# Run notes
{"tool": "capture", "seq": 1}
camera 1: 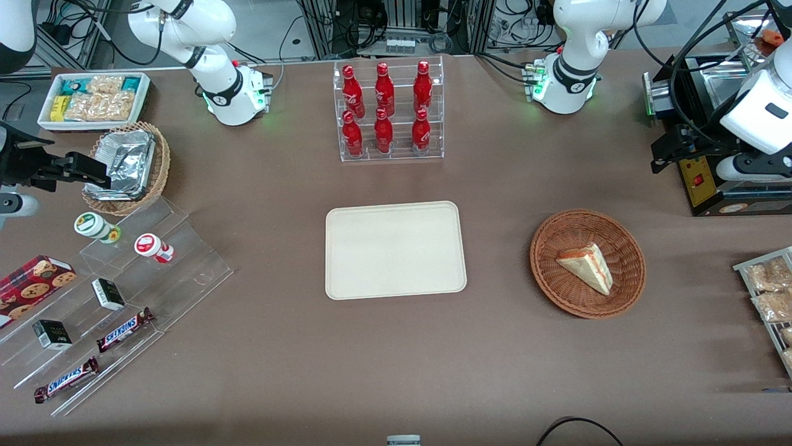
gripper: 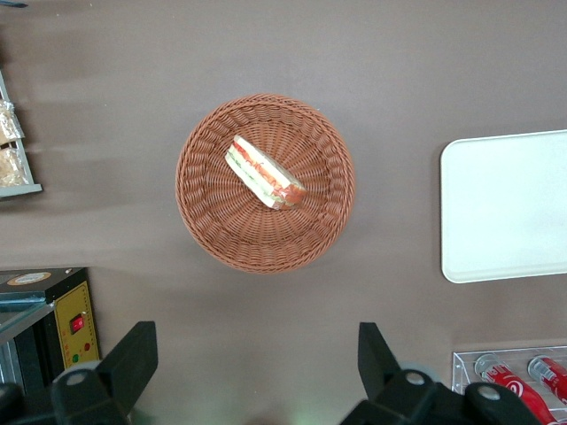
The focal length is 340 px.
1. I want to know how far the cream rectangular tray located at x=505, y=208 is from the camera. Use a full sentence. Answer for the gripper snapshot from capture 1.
The camera is separated from the cream rectangular tray located at x=505, y=208 by 62.6 cm.
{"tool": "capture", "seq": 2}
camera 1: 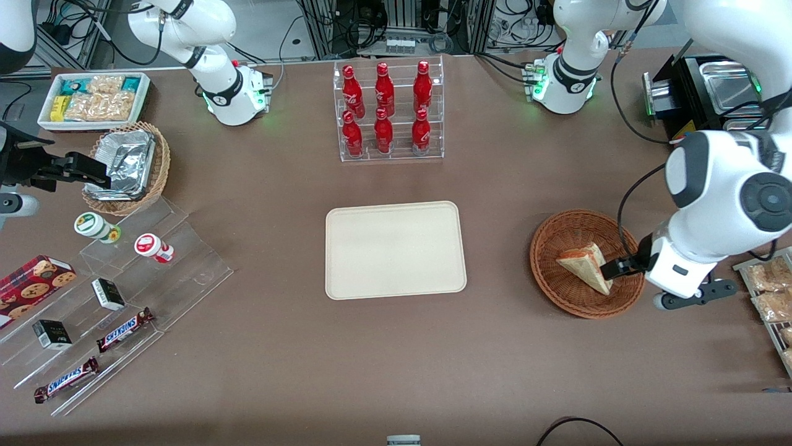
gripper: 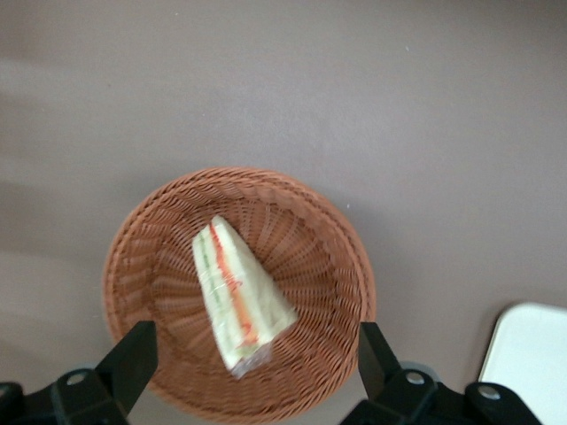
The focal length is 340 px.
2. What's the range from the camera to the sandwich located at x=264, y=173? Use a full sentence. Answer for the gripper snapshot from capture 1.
As far as I can tell, the sandwich located at x=264, y=173 is 50.8 cm from the camera.
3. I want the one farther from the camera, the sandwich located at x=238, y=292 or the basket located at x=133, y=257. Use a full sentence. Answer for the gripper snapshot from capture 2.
Between the basket located at x=133, y=257 and the sandwich located at x=238, y=292, the one that lies farther from the camera is the basket.
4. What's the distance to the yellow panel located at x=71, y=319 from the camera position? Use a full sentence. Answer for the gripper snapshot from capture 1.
The yellow panel located at x=71, y=319 has a depth from the camera of 58.7 cm.
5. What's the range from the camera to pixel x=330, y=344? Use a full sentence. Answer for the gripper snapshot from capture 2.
Seen from the camera, pixel x=330, y=344 lies at a depth of 39.8 cm.
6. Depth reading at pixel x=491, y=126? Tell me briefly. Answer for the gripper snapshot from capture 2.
The distance from the camera to pixel x=491, y=126 is 38.4 cm.
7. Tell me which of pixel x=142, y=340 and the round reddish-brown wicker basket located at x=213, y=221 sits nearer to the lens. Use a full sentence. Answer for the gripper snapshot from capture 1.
Between pixel x=142, y=340 and the round reddish-brown wicker basket located at x=213, y=221, the one closer to the camera is pixel x=142, y=340.
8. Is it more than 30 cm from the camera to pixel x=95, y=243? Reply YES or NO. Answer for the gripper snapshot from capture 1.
YES
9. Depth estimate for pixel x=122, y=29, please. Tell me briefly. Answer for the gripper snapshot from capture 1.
Pixel x=122, y=29 has a depth from the camera of 56.9 cm.
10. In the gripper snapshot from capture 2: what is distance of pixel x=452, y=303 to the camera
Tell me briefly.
Measured from the camera, pixel x=452, y=303 is 41.9 cm away.
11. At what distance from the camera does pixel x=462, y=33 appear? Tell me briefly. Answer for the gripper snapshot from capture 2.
The distance between the lens and pixel x=462, y=33 is 36.9 cm.
